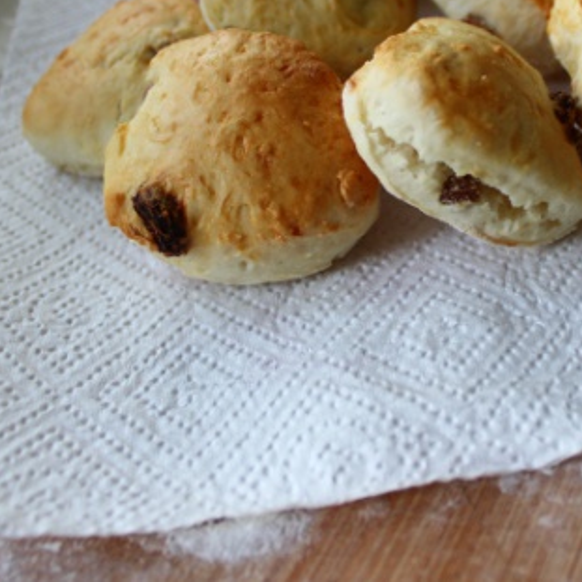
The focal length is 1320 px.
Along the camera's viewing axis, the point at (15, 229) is 0.34m out.
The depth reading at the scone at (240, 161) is 0.31m.
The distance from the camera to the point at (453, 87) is 0.29m.
